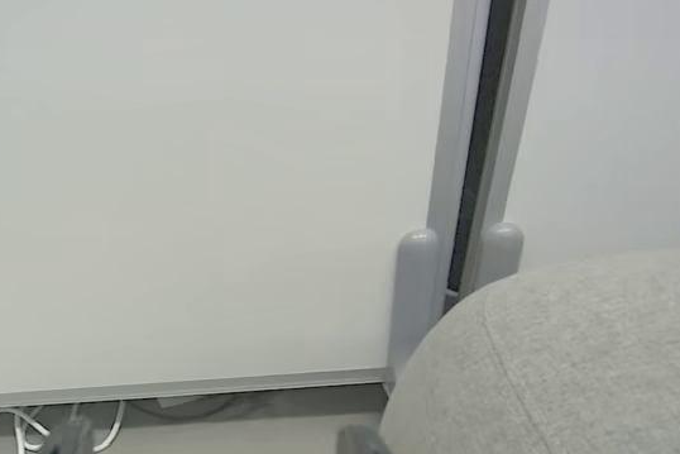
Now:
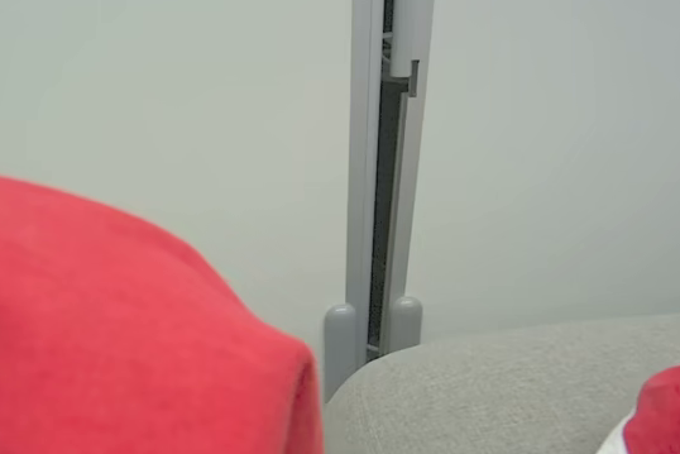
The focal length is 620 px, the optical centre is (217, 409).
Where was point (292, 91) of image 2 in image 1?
out of view
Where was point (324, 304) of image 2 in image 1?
[398, 230]
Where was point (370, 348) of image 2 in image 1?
[449, 286]
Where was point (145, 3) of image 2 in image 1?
out of view
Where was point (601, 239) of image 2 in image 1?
out of view
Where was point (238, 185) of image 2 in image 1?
[302, 60]
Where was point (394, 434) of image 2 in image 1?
[556, 379]
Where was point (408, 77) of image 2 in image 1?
out of view
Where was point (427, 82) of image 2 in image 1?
out of view
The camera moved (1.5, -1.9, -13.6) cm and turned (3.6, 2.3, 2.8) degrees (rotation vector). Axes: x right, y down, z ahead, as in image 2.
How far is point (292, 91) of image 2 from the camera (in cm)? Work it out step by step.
In image 1: out of view, so can't triangulate
Estimated depth ≈ 61.2 cm
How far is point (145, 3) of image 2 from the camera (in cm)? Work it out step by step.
In image 1: out of view, so can't triangulate
Estimated depth ≈ 56.1 cm
